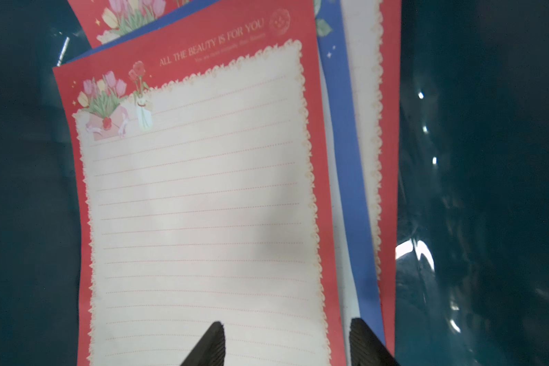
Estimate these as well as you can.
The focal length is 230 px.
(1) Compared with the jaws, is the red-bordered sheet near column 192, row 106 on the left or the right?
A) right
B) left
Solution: B
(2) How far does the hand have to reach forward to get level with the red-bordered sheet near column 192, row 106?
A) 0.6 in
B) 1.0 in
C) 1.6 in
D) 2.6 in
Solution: D
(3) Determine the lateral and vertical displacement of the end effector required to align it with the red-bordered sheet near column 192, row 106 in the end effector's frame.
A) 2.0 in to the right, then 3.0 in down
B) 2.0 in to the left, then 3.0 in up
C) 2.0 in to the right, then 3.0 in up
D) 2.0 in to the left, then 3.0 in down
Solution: B
